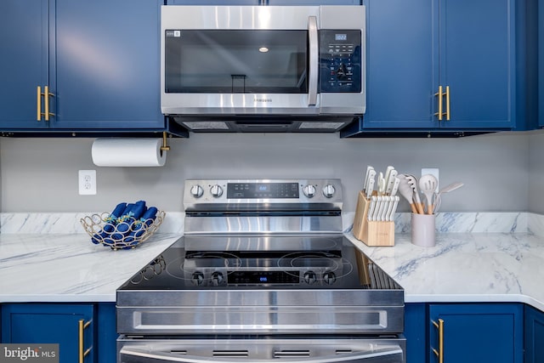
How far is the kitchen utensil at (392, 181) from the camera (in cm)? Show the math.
Edges: (390, 166), (389, 195)
True size ≈ 12.4 cm
Apparent size = sqrt((390 - 389)^2 + (195 - 166)^2) = 29 px
Focal length ≈ 320 px
Distance = focal length * true size / apparent size = 320 * 12.4 / 29 = 136.8 cm
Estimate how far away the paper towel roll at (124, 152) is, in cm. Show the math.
Edges: (91, 152), (166, 152)
True size ≈ 35.0 cm
Apparent size = 166 - 91 = 75 px
Distance = focal length * true size / apparent size = 320 * 35.0 / 75 = 149.3 cm
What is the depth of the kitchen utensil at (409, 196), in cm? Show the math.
Edges: (408, 174), (412, 213)
True size ≈ 17.6 cm
Apparent size = sqrt((412 - 408)^2 + (213 - 174)^2) = 39 px
Distance = focal length * true size / apparent size = 320 * 17.6 / 39 = 144.4 cm
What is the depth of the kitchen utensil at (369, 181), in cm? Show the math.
Edges: (372, 166), (366, 196)
True size ≈ 13.9 cm
Apparent size = sqrt((372 - 366)^2 + (196 - 166)^2) = 31 px
Distance = focal length * true size / apparent size = 320 * 13.9 / 31 = 143.5 cm
